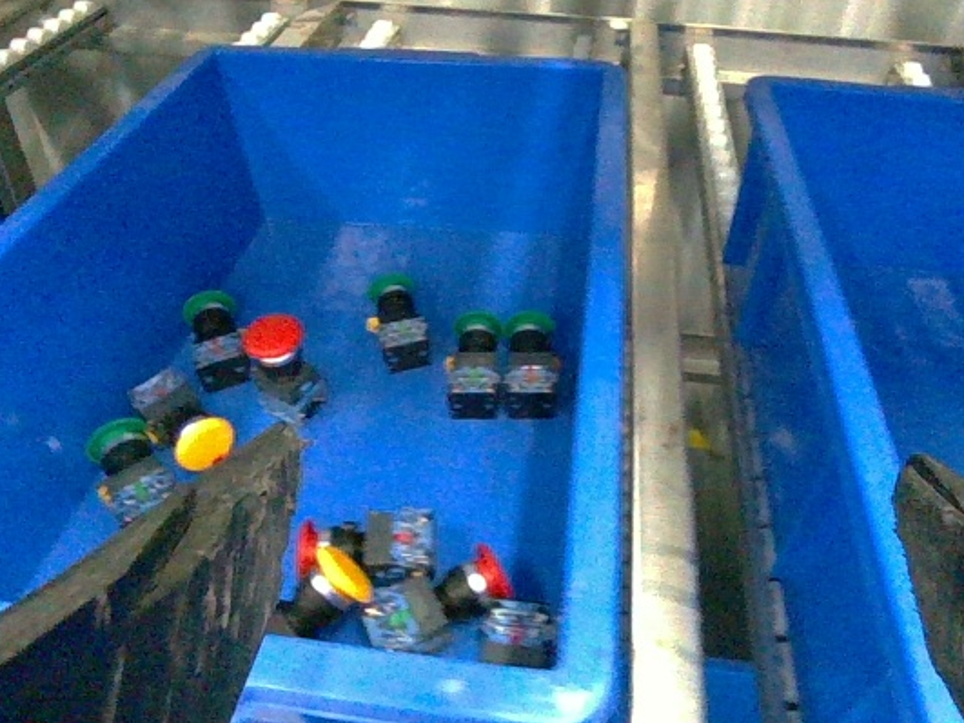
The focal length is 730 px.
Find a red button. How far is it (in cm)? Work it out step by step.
Position in the image: (275, 336)
Edge pixels: (242, 340), (302, 340)
Span in the image = 302 − 242 = 60 px
Physical span ≈ 4.1 cm
Depth = focal length × physical span / span in the image = 730 × 4.1 / 60 = 49.9 cm
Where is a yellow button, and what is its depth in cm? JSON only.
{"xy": [202, 442], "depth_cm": 47.2}
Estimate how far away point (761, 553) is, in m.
0.445
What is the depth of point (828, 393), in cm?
33.9
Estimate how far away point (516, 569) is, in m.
0.432
